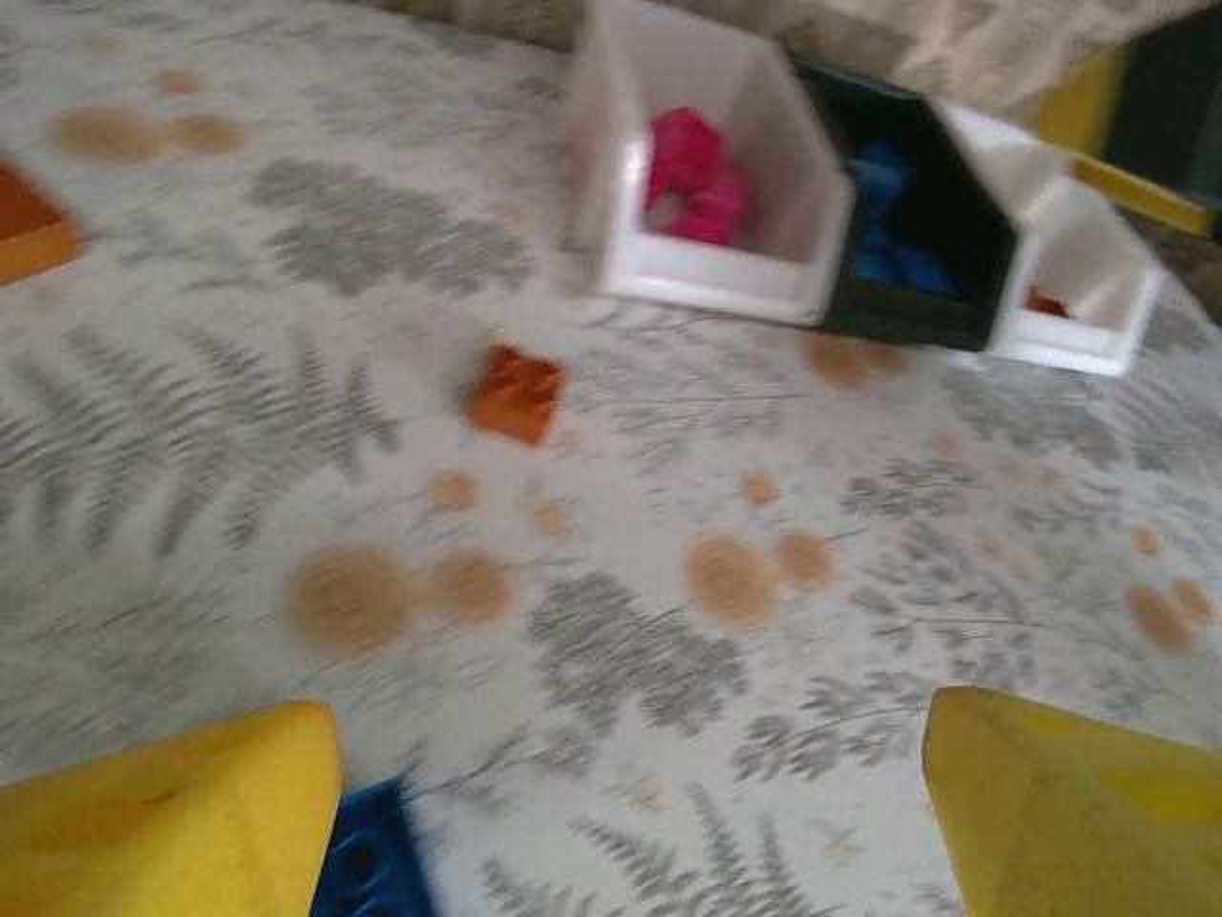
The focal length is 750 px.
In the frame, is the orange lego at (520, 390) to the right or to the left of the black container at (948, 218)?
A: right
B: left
B
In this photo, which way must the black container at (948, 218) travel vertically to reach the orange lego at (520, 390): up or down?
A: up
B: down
B
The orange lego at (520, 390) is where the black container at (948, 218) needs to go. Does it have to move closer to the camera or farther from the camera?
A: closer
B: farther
A
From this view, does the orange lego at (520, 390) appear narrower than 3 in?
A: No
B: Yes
B
